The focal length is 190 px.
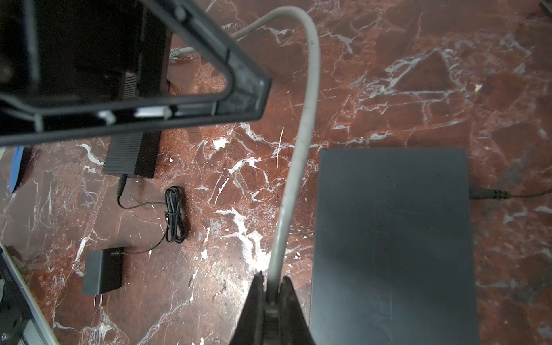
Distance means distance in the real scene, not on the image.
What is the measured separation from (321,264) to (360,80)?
0.561 feet

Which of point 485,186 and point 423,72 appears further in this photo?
point 423,72

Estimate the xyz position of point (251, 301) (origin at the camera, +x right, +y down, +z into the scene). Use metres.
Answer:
(-0.007, 0.046, 0.075)

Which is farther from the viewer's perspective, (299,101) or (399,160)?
(299,101)

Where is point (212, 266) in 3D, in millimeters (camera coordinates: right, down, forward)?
(-64, 97, 216)

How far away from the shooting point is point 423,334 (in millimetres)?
128

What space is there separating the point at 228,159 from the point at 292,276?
0.450 ft

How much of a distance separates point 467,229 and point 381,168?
0.064 meters

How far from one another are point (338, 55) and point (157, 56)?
0.590ft

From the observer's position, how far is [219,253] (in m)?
0.216

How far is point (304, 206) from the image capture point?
0.194m

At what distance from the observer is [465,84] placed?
167 mm

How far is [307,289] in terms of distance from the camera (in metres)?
0.179

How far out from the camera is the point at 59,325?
0.281 meters

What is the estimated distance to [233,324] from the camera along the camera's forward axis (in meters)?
0.196

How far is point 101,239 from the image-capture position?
0.285 metres

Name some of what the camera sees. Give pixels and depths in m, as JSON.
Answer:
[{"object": "switch", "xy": [391, 239], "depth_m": 0.143}]

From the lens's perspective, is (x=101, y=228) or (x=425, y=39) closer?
(x=425, y=39)
